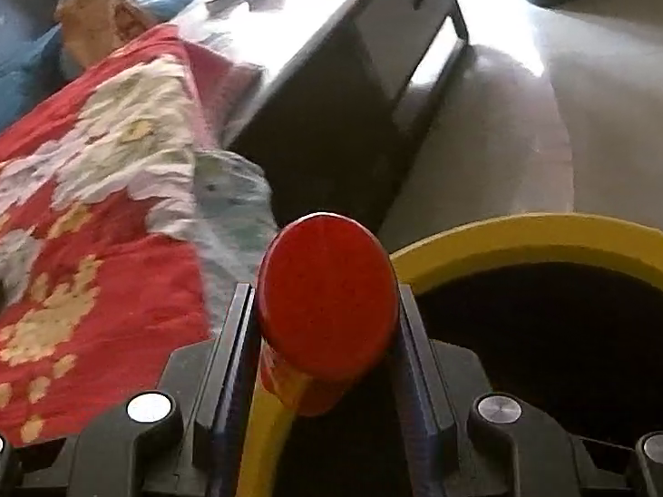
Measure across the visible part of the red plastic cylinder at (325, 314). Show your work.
Physical size ~ 2.6 cm
Edges: (259, 317), (397, 311)
Apparent size = sqrt((397 - 259)**2 + (317 - 311)**2) = 138 px
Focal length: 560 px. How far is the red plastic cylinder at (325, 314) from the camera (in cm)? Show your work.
Distance from the camera = focal length * physical size / apparent size = 560 * 2.6 / 138 = 10.6 cm
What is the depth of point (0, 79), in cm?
221.0
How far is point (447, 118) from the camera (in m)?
1.304
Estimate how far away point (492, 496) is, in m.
0.064
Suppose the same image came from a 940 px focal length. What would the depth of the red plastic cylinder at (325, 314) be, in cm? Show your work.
Distance from the camera = focal length * physical size / apparent size = 940 * 2.6 / 138 = 17.7 cm
